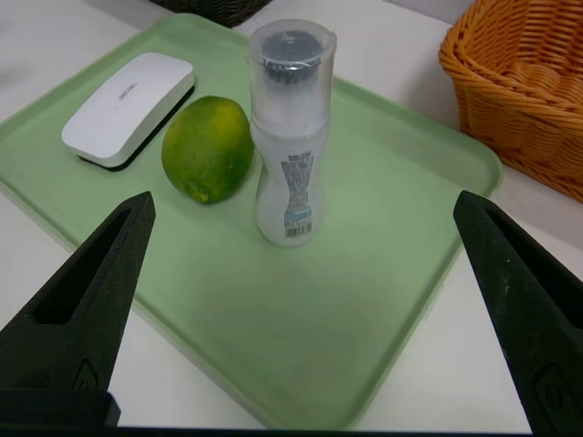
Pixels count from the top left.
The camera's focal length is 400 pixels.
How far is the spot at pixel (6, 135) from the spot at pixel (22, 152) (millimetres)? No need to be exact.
29 mm
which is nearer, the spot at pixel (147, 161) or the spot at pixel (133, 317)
the spot at pixel (133, 317)
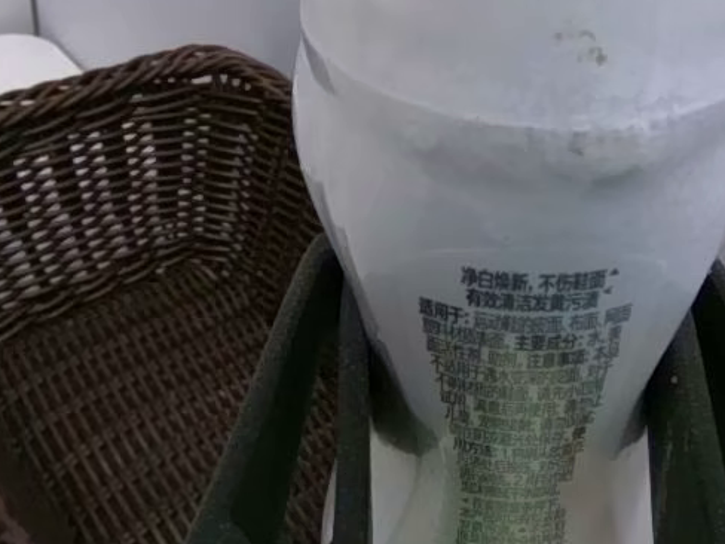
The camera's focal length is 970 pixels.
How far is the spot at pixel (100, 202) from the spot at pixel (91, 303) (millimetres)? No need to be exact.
46 mm
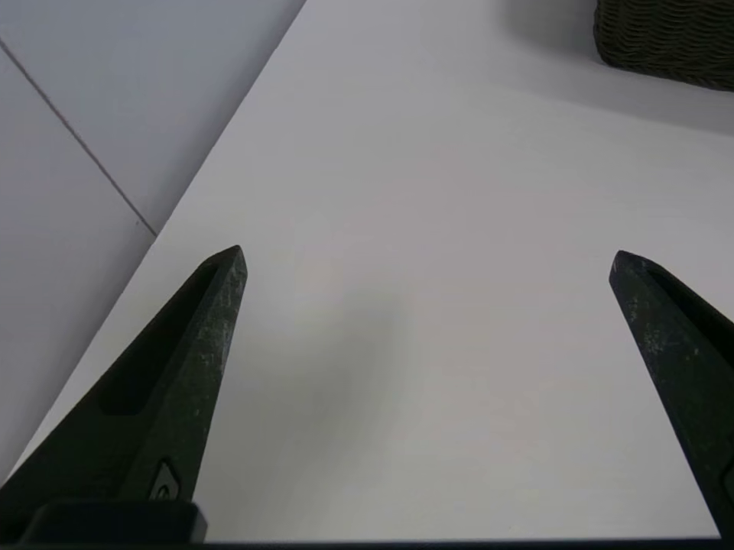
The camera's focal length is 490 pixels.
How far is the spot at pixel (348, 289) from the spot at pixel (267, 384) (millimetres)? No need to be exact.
73 mm
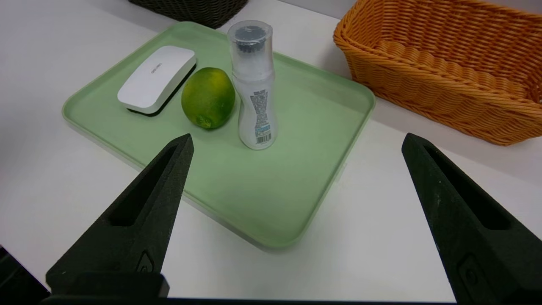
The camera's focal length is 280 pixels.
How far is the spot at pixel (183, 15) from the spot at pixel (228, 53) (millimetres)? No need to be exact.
129 mm
